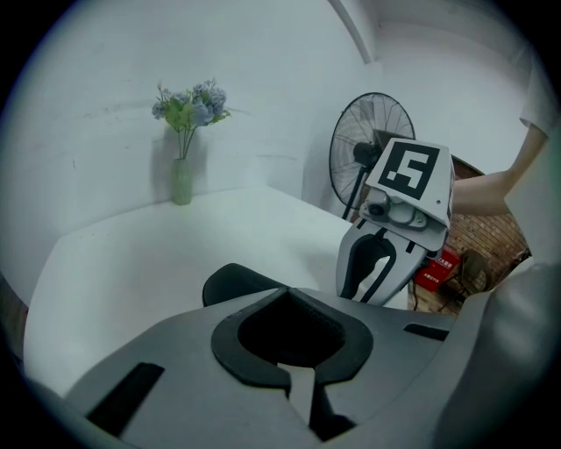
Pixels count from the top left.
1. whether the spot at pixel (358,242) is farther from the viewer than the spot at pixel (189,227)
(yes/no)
No.
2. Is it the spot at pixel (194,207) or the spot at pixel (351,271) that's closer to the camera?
the spot at pixel (351,271)
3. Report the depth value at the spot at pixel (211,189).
The depth is 0.428 m.
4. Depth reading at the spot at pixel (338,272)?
Somewhere near 0.160 m.
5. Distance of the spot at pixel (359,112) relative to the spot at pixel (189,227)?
roughly 0.925 m
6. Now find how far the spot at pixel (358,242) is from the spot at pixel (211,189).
0.467 m
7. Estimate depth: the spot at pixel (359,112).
Looks like 0.543 m.
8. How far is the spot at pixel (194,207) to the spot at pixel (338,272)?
Estimated: 0.376 m.
